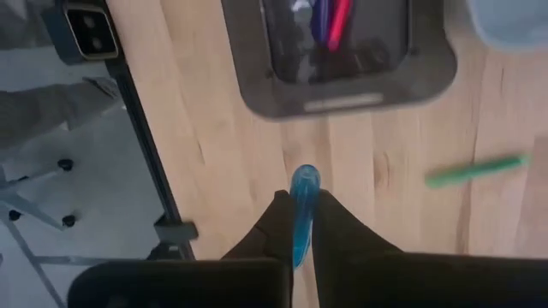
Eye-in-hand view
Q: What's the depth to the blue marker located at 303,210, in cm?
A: 9.6 cm
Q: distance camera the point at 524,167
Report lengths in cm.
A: 25.8 cm
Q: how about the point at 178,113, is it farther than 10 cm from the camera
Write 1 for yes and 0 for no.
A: 1
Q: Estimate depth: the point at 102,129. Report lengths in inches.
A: 50.4 in
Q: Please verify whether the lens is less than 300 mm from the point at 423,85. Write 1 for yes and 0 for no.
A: 1
